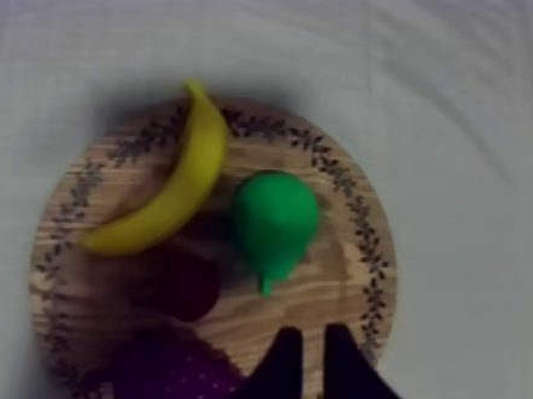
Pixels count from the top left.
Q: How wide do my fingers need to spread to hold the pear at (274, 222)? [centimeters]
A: 6.6 centimeters, roughly.
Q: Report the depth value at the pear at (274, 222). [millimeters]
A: That's 336 millimeters.
